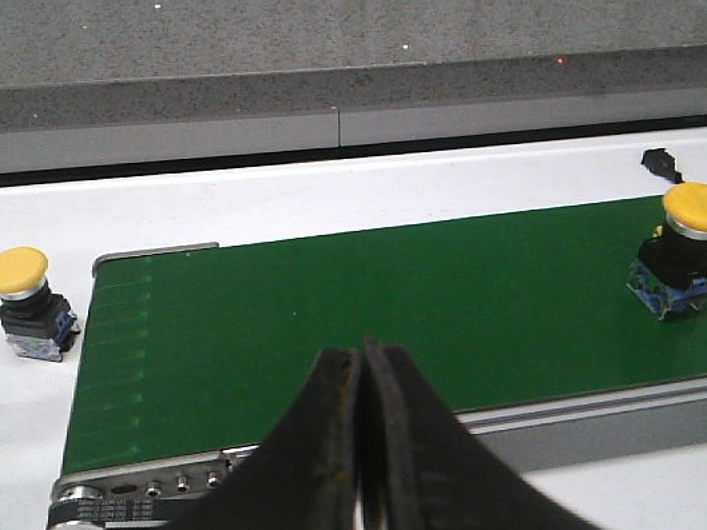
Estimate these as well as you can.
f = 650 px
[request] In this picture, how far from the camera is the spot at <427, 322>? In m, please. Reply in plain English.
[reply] Close to 0.384 m.
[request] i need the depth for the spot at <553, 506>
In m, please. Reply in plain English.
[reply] 0.069 m.
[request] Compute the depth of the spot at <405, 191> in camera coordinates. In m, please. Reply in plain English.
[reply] Around 0.586 m.
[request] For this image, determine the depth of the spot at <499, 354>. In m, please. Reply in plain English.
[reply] The camera is 0.367 m from the spot at <499, 354>.
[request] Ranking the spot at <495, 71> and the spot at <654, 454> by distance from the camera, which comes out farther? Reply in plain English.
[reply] The spot at <495, 71> is more distant.
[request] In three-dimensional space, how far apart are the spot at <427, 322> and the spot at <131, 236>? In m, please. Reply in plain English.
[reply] Close to 0.283 m.
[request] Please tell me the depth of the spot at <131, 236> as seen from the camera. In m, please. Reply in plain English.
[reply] Its depth is about 0.544 m.
